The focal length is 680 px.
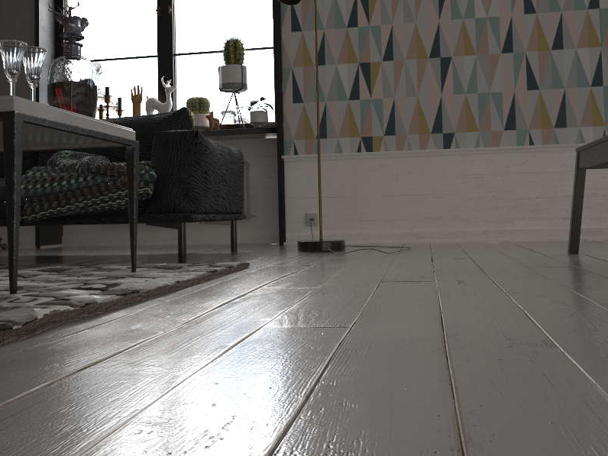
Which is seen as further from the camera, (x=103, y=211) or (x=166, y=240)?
(x=166, y=240)

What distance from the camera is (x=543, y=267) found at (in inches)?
91.7

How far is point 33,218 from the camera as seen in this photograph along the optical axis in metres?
2.89

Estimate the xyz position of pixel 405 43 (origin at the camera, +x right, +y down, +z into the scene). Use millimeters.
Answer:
(667, -1207, 4357)

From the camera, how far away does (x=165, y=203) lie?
9.59 feet

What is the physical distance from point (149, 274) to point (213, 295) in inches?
20.4

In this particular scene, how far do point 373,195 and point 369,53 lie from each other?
3.08 feet

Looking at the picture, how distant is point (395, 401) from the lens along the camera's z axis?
0.74 m

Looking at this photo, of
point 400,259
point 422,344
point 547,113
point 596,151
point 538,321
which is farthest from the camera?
point 547,113

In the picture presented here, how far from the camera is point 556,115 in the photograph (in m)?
4.21

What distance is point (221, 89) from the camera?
4.56 metres

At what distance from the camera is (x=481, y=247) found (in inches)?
143

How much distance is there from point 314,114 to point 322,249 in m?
1.26

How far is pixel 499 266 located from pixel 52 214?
6.04 ft

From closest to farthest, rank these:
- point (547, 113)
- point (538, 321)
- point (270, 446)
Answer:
point (270, 446) → point (538, 321) → point (547, 113)

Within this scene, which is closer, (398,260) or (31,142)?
(31,142)

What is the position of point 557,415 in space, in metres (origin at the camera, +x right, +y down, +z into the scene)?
(0.24, 0.18, 0.66)

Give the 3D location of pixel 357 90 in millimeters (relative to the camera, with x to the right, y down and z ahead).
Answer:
(351, -908, 4421)

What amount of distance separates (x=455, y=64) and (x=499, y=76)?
28 cm

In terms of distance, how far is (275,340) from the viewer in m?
1.09

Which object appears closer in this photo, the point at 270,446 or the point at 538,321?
the point at 270,446

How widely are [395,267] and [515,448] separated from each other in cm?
189

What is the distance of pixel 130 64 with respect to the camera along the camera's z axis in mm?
37471
